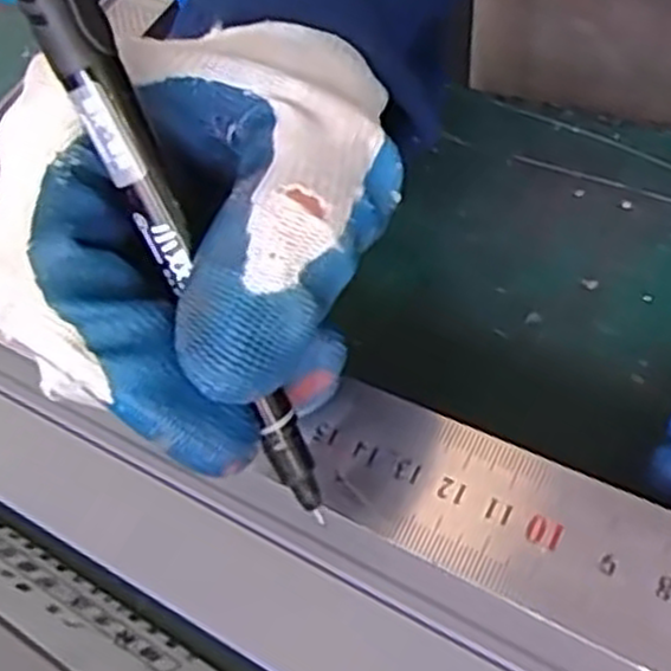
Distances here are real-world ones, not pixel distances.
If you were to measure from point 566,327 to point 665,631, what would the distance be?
114 mm

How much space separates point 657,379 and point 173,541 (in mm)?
317

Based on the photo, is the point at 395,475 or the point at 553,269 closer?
the point at 395,475

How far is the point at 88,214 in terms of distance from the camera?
151 mm

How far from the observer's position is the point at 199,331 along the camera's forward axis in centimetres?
14.8

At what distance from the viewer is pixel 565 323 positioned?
0.267 m

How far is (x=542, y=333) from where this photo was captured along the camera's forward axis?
267 mm

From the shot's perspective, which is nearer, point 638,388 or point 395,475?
point 395,475

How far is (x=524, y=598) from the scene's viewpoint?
17.4 centimetres

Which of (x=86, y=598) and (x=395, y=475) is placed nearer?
(x=395, y=475)

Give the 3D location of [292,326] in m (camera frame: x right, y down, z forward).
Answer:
(-0.007, -0.002, 0.152)

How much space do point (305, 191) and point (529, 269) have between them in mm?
143

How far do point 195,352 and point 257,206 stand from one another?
0.087ft

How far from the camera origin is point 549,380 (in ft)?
0.846

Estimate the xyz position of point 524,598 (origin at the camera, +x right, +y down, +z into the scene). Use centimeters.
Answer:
(3.5, 4.7, 17.4)

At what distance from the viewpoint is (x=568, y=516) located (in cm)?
18.0

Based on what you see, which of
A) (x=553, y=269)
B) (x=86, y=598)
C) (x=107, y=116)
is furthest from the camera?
(x=553, y=269)

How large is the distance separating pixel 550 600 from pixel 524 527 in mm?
14

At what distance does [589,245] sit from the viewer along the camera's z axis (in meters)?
0.284

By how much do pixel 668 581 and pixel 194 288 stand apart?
10.0cm

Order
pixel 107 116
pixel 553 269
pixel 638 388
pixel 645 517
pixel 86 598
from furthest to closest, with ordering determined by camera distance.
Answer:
1. pixel 553 269
2. pixel 638 388
3. pixel 86 598
4. pixel 645 517
5. pixel 107 116

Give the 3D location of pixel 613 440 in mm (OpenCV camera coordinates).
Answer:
(72, 26, 240)

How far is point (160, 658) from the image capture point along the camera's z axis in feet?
0.664
